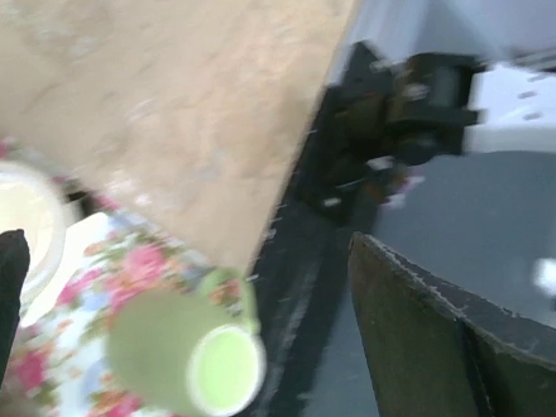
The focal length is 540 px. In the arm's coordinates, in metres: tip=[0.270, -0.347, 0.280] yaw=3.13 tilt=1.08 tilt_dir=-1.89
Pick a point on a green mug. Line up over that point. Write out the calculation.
Green mug: at (183, 351)
Spot straight below the gripper: (11, 241)
Offset right in the image ≈ 0.091 m
Offset up in the image ≈ -0.068 m
Image right, in the arm's axes = (cos(yaw), sin(yaw)) = (cos(3.13), sin(3.13)) = (-1.000, 0.012)
Image up, in the arm's axes = (-sin(yaw), cos(yaw)) = (-0.012, -1.000)
Move = offset right × image right + offset up × image up = 0.091 × (-1.000, 0.012) + (-0.068) × (-0.012, -1.000) = (-0.090, 0.069) m
Target = tip + move = (0.270, -0.347) + (-0.090, 0.069) = (0.180, -0.278) m
Distance to move = √((-0.090)² + 0.069²) = 0.113 m
Lined up already (within 0.02 m)? 0.113 ≥ 0.02, so no
